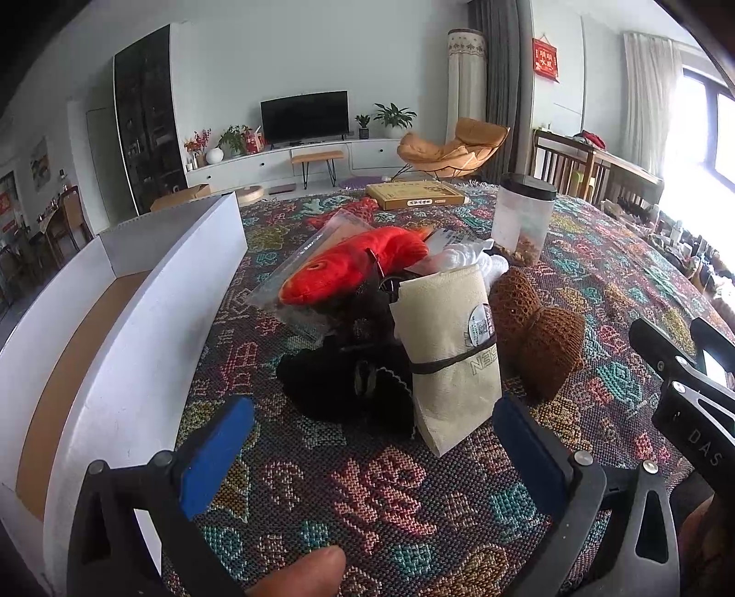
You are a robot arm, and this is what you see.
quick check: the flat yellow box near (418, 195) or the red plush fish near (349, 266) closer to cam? The red plush fish.
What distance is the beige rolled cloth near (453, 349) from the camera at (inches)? About 6.5 inches.
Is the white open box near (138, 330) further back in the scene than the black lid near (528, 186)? No.
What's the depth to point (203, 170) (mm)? About 2293 millimetres.
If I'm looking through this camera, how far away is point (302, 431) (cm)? About 19.1 centimetres.
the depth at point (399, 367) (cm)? About 18.4 centimetres.
